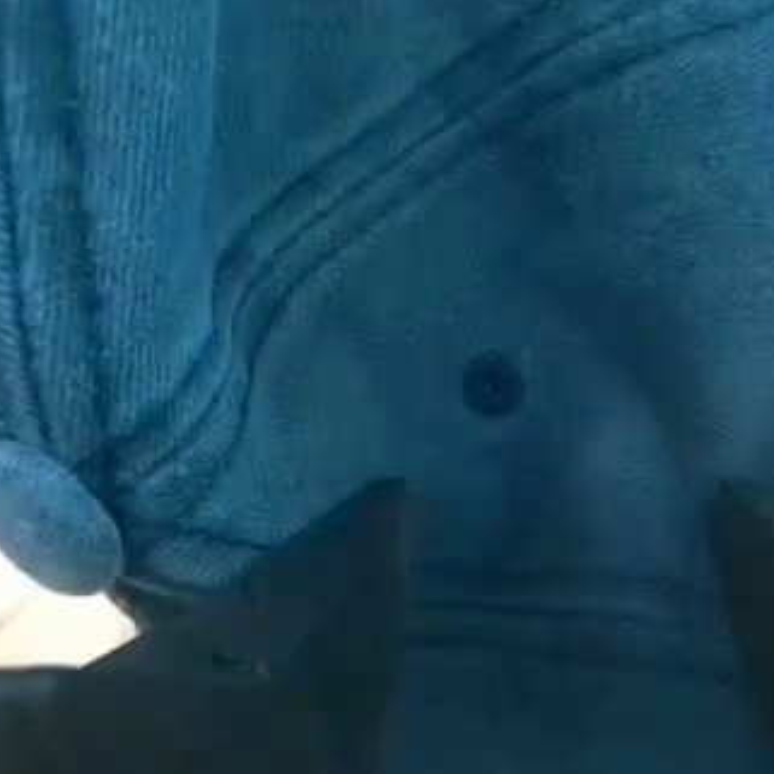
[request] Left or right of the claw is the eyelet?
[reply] Left
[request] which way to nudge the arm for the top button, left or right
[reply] Left
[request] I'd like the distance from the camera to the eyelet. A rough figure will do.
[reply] 0.11 meters
